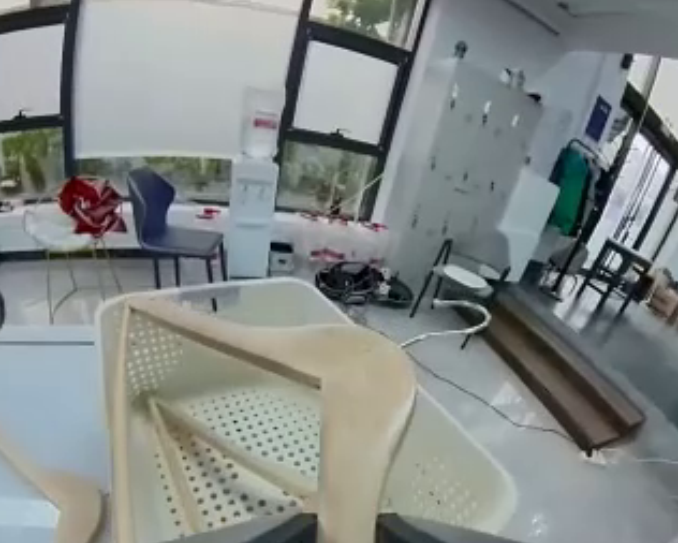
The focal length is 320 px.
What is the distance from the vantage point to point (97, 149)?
7.652 ft

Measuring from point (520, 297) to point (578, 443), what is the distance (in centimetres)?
154.8

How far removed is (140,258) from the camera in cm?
250.4

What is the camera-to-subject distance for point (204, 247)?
1800mm

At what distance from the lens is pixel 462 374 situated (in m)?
1.909

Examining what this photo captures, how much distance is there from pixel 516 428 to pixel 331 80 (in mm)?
2891

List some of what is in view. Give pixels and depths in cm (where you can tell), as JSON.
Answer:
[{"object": "pale wooden hanger", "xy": [361, 413]}, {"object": "cream perforated basket", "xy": [466, 453], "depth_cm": 22.2}]

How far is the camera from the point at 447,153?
2.355 m

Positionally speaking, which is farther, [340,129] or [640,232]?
[640,232]

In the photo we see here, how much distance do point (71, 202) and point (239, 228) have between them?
1066 millimetres

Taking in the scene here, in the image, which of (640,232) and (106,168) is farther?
(640,232)

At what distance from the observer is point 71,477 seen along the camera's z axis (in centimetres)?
23.1

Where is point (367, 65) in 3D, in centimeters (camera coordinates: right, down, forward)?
(22.5, -175.0, 264.9)

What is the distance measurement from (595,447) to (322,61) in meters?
3.347

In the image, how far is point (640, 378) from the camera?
1967 millimetres

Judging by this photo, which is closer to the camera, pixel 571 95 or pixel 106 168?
pixel 106 168

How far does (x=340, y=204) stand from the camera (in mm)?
3123

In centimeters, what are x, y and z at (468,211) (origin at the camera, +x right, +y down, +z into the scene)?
(104.5, -51.8, 259.7)
